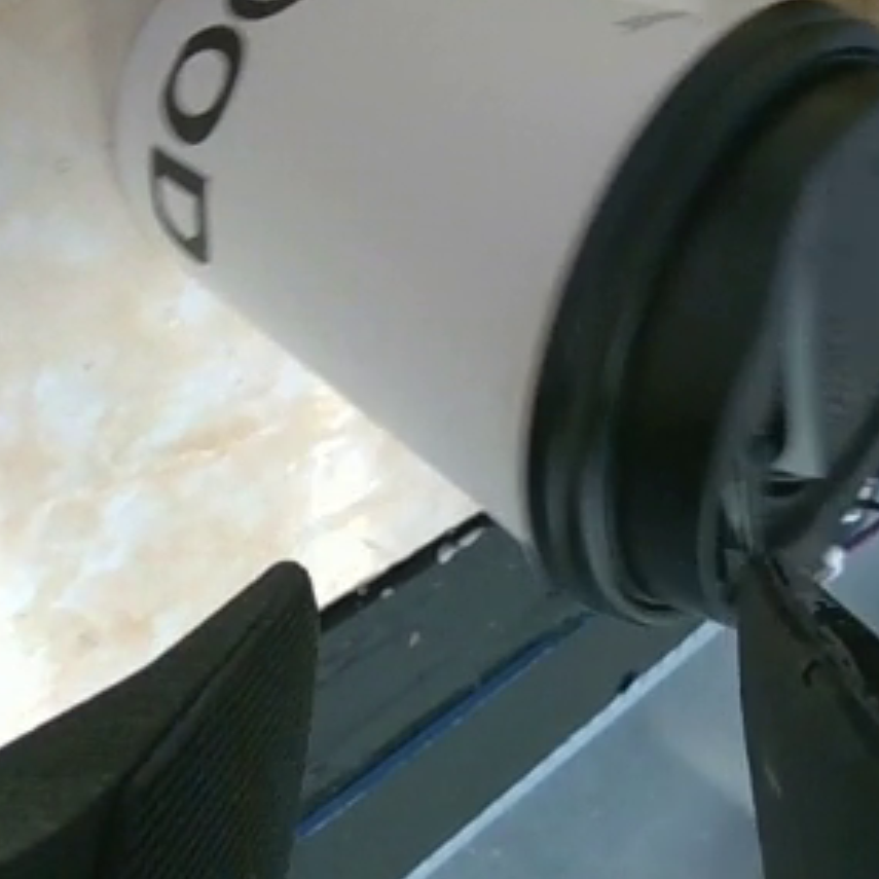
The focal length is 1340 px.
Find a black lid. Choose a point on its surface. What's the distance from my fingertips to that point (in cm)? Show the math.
Where the fingertips would meet: at (527, 590), depth ≈ 14.9 cm
Black lid: at (747, 331), depth ≈ 15.4 cm
Ahead = object depth − fingertip depth = 15.4 − 14.9 = 0.5 cm
Right of the fingertips ≈ 2.5 cm
Down from the fingertips ≈ -2.9 cm
Straight-line distance = √(ahead² + right² + down²) = √(0.5² + 2.5² + (-2.9)²) = 3.9 cm
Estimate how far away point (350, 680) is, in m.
0.35
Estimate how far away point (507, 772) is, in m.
0.43
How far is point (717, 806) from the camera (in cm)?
61.8
